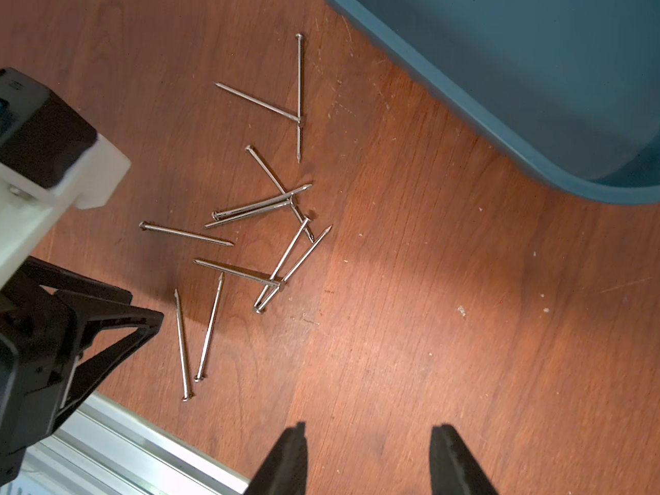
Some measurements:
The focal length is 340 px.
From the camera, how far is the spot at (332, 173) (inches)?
The spot at (332, 173) has a depth from the camera of 8.7 in.
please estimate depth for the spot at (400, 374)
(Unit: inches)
Looking through the camera, the spot at (400, 374) is about 8.2 in away.
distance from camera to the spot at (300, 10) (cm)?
The spot at (300, 10) sits 22.6 cm from the camera.
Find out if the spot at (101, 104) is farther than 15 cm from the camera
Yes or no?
Yes
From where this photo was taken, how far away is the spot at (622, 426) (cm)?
From where the picture was taken, the spot at (622, 426) is about 16.5 cm away.
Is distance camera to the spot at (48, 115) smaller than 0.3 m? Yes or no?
Yes
